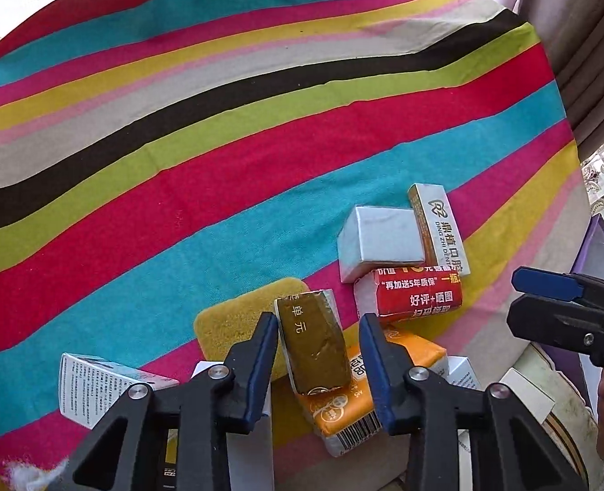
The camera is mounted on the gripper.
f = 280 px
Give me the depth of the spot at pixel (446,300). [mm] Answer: 141 mm
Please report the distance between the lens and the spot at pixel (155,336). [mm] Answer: 155 mm
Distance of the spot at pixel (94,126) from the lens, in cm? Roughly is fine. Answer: 21 cm
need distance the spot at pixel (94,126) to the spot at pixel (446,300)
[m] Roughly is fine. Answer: 0.35 m
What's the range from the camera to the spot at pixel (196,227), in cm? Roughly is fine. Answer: 19 cm
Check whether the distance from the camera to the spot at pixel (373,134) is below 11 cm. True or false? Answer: False
